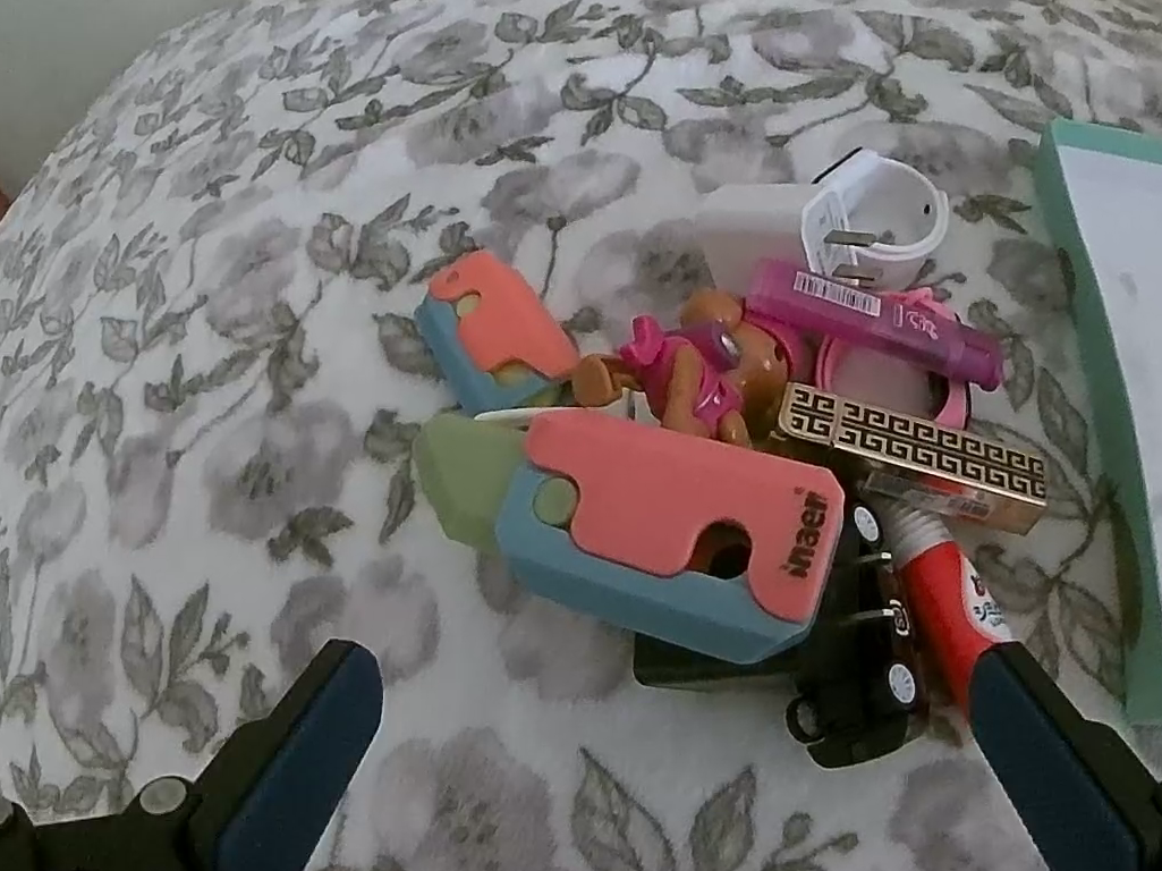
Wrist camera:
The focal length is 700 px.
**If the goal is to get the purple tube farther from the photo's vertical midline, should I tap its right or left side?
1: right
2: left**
2: left

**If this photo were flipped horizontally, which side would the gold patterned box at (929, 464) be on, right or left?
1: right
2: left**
2: left

